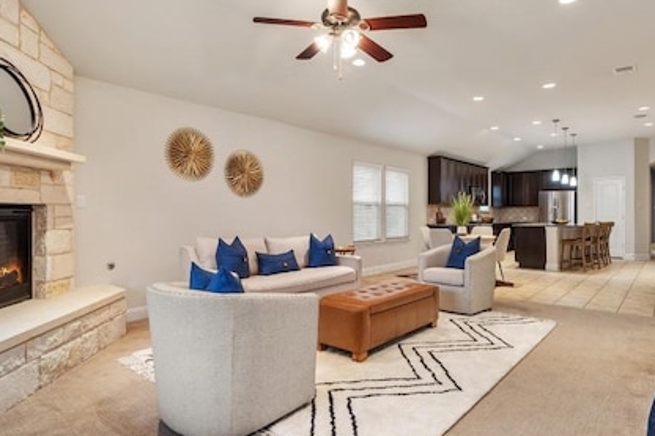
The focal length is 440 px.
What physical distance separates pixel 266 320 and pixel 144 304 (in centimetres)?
317

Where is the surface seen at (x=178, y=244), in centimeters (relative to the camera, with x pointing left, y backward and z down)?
(175, -527, 31)

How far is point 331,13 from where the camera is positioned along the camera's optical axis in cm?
287

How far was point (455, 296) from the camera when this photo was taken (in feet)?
15.5

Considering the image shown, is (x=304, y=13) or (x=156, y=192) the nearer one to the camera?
(x=304, y=13)

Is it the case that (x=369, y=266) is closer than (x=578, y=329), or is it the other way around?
(x=578, y=329)

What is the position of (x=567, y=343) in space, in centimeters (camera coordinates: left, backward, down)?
(-212, -375, 111)

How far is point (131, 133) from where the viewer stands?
4814 mm

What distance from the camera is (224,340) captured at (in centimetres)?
215

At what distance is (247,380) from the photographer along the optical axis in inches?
88.1

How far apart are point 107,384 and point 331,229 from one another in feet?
15.5

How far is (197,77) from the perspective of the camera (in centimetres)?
483

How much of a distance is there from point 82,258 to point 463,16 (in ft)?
14.0

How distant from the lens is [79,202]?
4401mm

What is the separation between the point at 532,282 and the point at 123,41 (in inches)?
256

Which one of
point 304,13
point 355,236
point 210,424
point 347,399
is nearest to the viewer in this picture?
point 210,424

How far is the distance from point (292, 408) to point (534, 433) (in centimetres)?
132

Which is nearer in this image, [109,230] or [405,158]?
[109,230]

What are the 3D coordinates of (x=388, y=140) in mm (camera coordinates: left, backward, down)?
(-1161, -8129, -1457)

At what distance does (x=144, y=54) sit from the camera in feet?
14.0

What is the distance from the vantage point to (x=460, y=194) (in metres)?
10.3

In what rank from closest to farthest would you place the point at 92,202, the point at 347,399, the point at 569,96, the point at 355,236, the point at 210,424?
the point at 210,424, the point at 347,399, the point at 92,202, the point at 569,96, the point at 355,236

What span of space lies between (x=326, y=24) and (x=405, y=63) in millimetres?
2284
